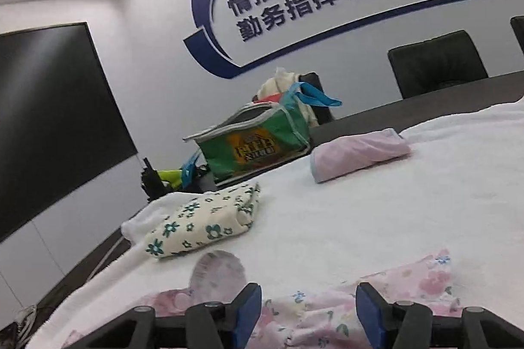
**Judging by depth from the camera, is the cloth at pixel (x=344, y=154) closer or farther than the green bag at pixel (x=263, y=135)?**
closer

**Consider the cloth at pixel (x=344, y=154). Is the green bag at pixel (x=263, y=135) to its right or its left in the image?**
left

